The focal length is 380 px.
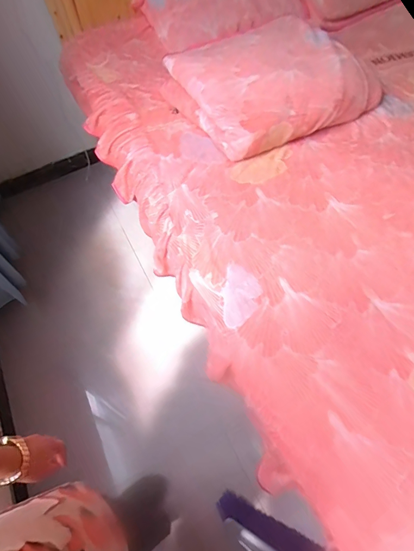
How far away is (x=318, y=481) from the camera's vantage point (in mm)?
646

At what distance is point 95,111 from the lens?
120.6cm

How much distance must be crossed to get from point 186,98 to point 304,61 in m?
0.363

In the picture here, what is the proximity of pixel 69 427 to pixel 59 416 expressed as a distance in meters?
0.059

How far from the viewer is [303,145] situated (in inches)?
42.01

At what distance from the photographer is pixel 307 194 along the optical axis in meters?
0.950

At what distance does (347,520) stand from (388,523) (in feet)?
0.201

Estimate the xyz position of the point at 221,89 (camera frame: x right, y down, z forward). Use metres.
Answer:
(0.039, -0.509, 1.033)

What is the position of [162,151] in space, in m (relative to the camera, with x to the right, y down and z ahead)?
(-0.124, -0.345, 1.045)

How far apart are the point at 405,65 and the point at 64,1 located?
1186 mm

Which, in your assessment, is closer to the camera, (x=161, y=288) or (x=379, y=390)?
(x=379, y=390)

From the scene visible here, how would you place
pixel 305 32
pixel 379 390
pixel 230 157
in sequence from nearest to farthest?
pixel 379 390 → pixel 230 157 → pixel 305 32

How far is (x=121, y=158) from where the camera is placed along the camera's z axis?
1.101 m

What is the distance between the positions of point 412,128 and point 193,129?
24.99 inches

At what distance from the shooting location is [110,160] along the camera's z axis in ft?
3.828

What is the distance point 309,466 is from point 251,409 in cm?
13.9

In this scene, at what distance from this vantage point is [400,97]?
117.4 cm

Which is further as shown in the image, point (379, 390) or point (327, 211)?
point (327, 211)

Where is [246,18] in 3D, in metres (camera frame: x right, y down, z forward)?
(0.139, -0.911, 1.335)

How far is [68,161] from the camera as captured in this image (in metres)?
1.797

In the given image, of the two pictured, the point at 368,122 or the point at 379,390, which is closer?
the point at 379,390

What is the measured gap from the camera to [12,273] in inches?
50.63

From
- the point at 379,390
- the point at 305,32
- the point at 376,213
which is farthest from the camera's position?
the point at 305,32
